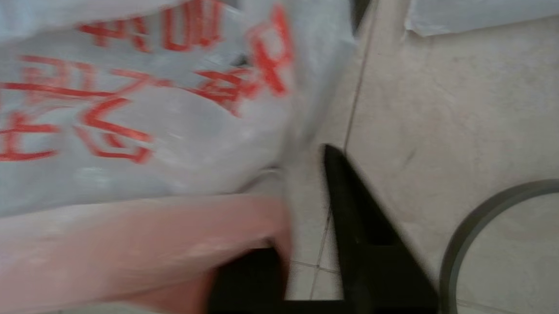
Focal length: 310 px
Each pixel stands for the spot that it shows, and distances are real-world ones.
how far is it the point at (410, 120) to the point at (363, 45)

0.100 meters

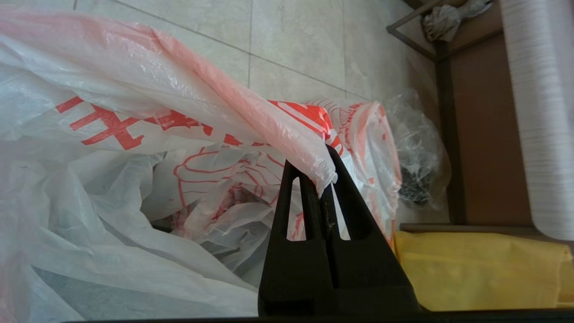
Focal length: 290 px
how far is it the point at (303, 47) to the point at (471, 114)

0.695 meters

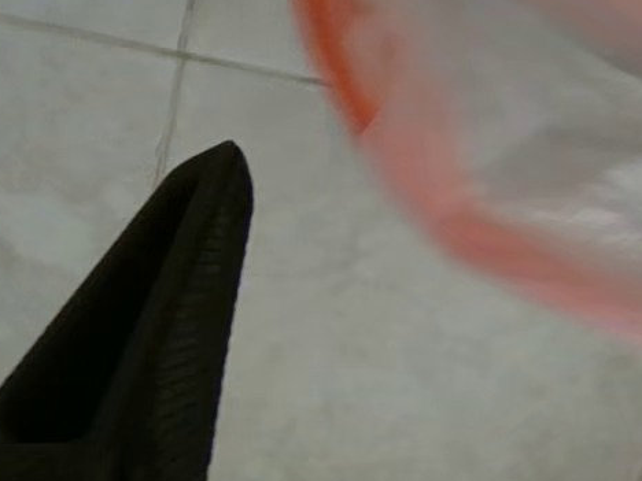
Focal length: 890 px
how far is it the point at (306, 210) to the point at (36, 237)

0.118 meters

